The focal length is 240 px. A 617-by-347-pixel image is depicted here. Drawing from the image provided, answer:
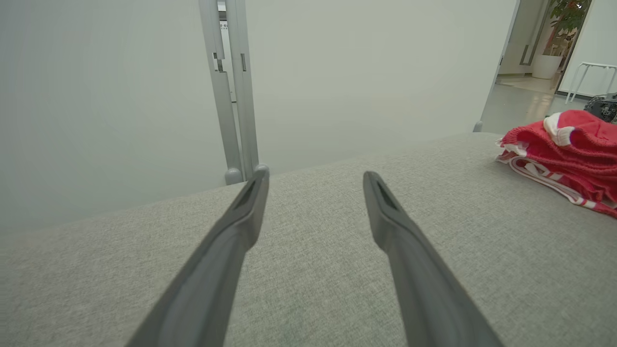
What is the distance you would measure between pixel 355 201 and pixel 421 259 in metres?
0.183

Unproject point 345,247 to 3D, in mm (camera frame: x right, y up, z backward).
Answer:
(30, -66, -188)

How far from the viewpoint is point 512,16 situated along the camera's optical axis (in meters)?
0.781

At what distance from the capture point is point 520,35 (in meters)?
2.958

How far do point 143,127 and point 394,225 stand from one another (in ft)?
1.763

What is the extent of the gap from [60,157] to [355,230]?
0.559m

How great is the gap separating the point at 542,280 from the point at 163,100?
58.9 centimetres

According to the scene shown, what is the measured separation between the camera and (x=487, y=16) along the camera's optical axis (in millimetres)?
738

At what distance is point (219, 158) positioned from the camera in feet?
1.851

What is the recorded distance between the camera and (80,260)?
0.579 feet

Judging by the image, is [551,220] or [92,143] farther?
[92,143]

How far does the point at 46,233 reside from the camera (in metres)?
0.208

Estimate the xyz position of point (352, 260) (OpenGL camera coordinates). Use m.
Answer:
(0.033, -0.072, -0.177)

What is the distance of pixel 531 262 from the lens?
0.176 m

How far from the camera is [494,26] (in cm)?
77.0

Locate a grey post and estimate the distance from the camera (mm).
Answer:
[231, 97], 515 mm

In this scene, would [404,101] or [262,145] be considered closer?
[262,145]

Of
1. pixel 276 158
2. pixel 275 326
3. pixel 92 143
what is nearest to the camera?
pixel 275 326
